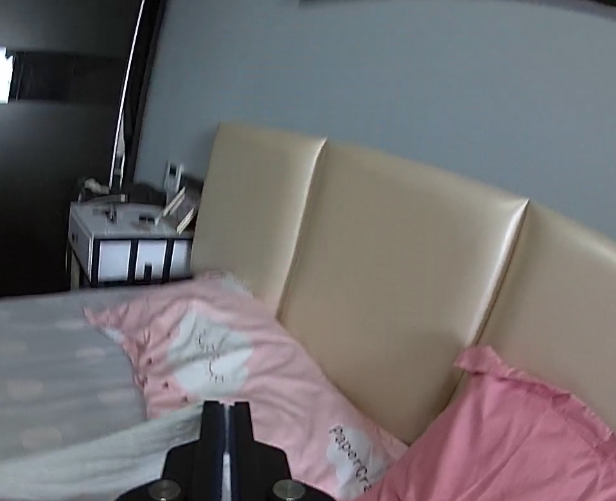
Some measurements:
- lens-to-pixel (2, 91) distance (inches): 45
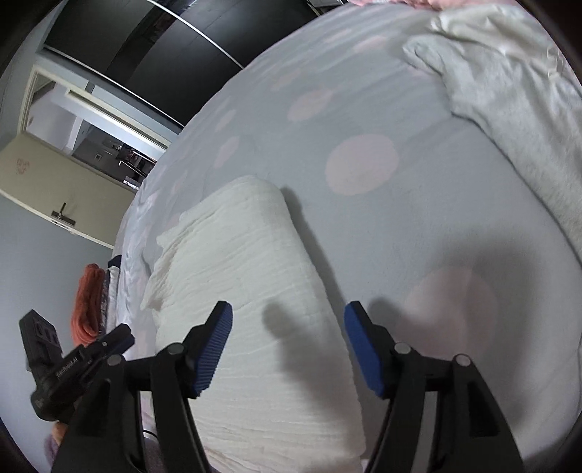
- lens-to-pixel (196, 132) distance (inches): 22
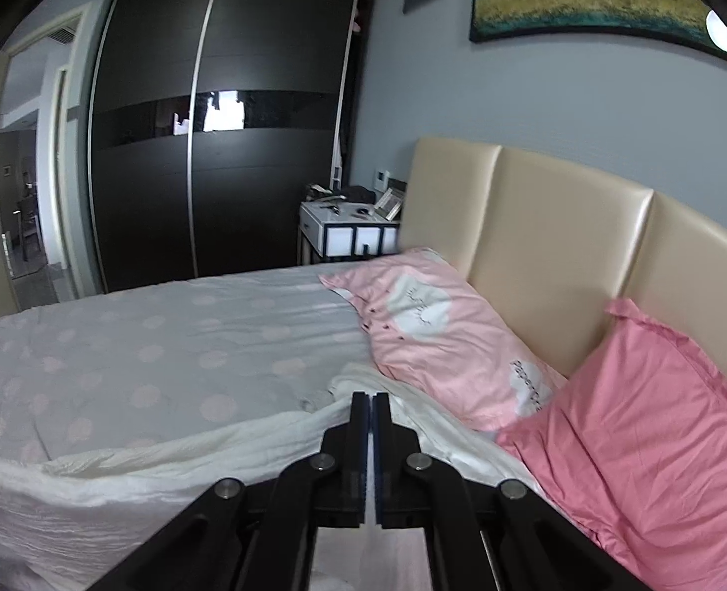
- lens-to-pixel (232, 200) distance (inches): 62
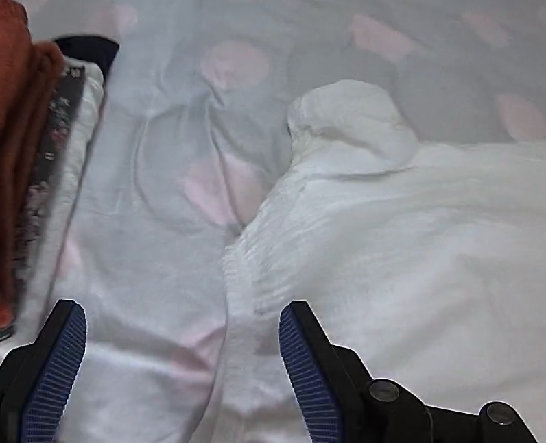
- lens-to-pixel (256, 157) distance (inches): 15
